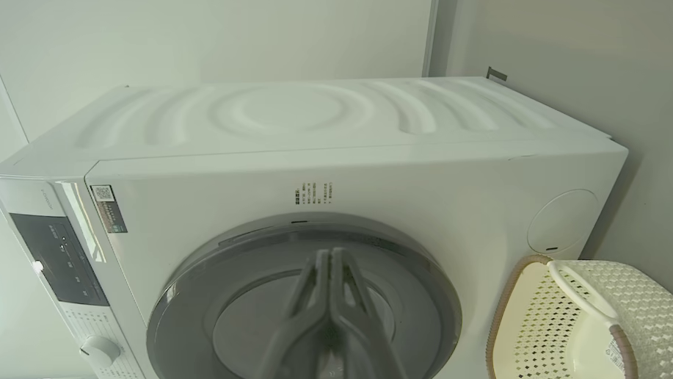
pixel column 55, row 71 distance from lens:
35 inches
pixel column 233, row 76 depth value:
38 inches
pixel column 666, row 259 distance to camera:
18 inches
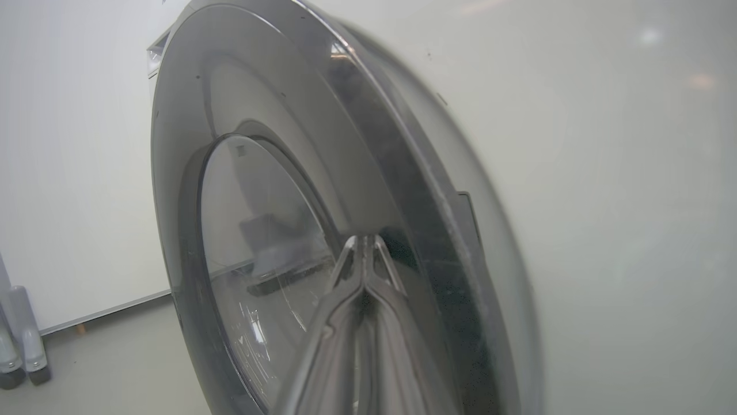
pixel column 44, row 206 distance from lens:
31 inches
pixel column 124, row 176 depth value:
36 inches
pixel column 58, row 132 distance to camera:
31 inches
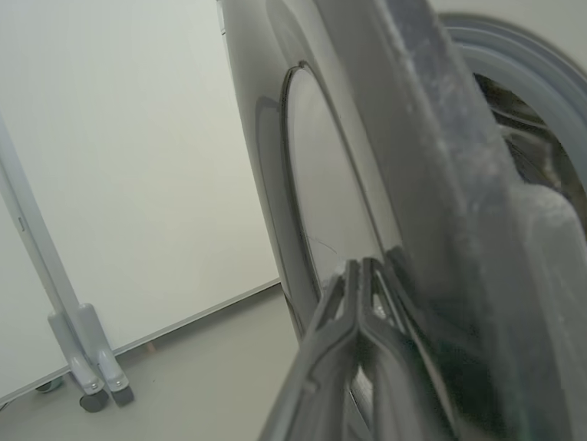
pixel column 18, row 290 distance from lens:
39 inches
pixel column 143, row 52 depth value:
43 inches
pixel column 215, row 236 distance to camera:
50 inches
